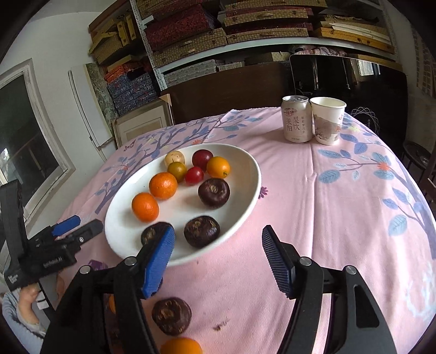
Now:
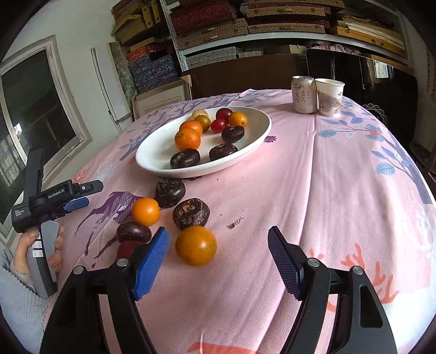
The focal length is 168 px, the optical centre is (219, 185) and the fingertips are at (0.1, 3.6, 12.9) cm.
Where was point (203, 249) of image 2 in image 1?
out of view
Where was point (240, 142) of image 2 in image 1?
[222, 209]
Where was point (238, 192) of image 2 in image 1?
[222, 283]
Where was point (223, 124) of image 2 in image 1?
[200, 173]
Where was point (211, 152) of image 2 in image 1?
[187, 234]
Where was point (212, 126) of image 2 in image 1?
[188, 177]
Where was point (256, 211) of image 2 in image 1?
[244, 311]
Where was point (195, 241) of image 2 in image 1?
out of view
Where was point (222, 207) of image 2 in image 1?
[205, 304]
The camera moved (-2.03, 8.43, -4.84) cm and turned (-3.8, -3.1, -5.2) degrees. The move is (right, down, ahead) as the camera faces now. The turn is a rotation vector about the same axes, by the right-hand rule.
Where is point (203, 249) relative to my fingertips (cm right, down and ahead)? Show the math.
Match in image 1: out of view, so can't triangulate
Estimated depth ≈ 13.2 cm
Right of the camera ≈ -1.3 cm
Down from the camera ≈ 5.3 cm
From the fingertips = (right, down, depth) - fingertips = (-1.3, 5.3, 13.2) - (0.1, 3.6, 12.9) = (-1.4, 1.7, 0.3) cm
Would the fingertips close on that exact spot? maybe
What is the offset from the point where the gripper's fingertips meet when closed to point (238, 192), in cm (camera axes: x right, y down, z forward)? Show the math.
Match in image 1: (222, 283)
Lens distortion: too large to triangulate
Estimated depth ≈ 20.9 cm
Right of the camera = (x - centre x) * depth / focal length = (238 - 219) * 20.9 / 168 = 2.4 cm
Down from the camera = (y - centre y) * depth / focal length = (192 - 185) * 20.9 / 168 = 0.9 cm
From the fingertips = (right, down, depth) - fingertips = (2.4, 0.9, 20.9) - (0.1, 3.6, 12.9) = (2.3, -2.7, 8.0) cm
Would the fingertips close on that exact spot? no
